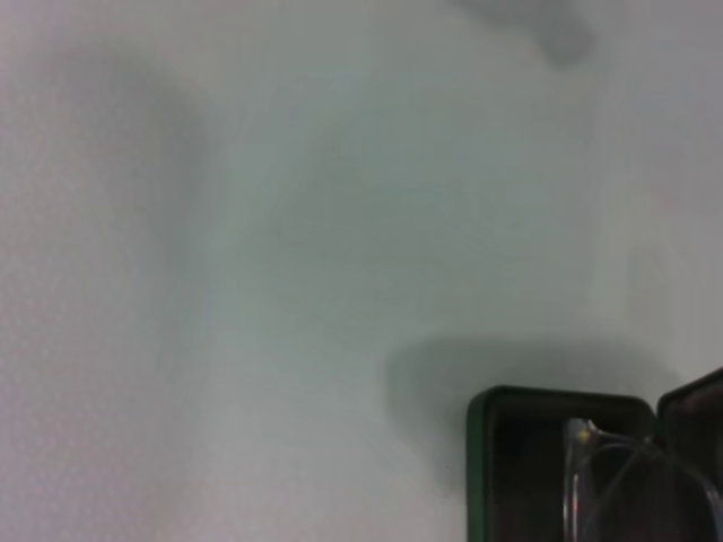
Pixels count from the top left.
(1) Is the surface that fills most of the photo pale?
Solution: Yes, it's pale.
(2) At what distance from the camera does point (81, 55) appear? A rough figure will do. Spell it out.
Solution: Twenty-six centimetres.
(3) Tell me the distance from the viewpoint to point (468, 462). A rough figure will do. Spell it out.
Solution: Twenty-five centimetres.
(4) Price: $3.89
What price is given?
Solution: The price given is $3.89.
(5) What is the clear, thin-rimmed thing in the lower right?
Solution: It looks like a pair of clear glasses.
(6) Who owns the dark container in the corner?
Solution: Can't tell from the photo.
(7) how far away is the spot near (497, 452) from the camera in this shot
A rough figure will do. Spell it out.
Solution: Twenty-four centimetres.
